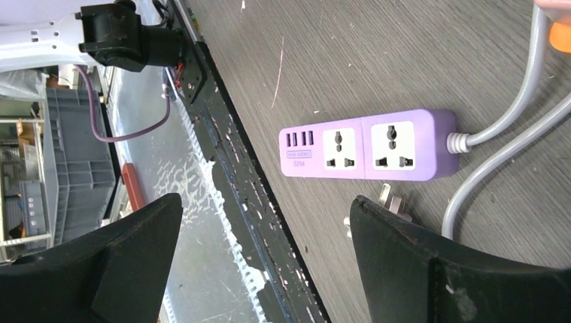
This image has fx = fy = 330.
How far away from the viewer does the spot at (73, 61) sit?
About 45.1 cm
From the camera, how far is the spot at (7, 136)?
About 365.4 cm
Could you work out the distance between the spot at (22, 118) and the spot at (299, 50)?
About 478.9 cm
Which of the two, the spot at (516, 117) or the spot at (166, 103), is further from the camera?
The spot at (166, 103)
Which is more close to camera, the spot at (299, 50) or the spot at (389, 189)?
The spot at (389, 189)
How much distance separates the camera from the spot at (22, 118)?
About 382.6 cm
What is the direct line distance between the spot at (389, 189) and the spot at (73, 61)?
About 46.2 cm
